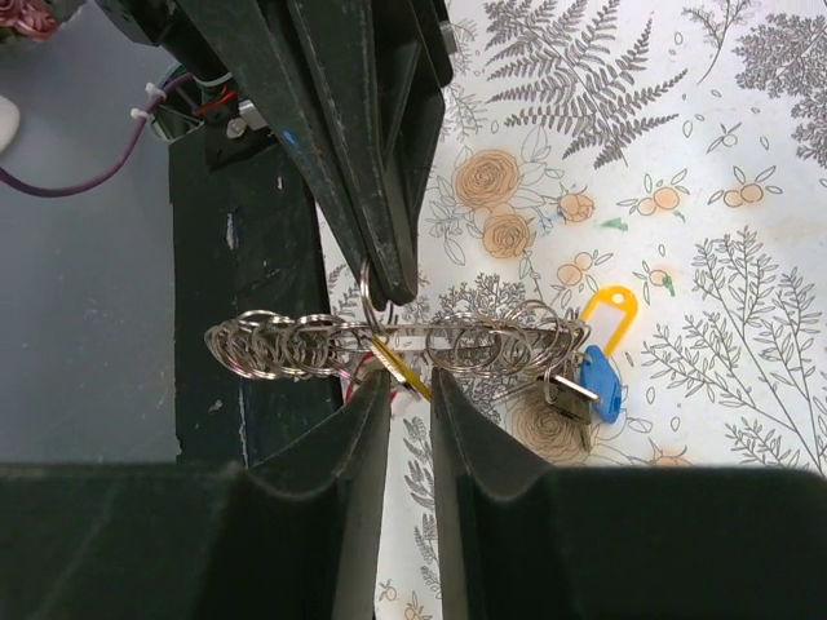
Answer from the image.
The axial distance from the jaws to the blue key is 0.046 m.
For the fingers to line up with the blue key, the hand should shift 0.085 m right.
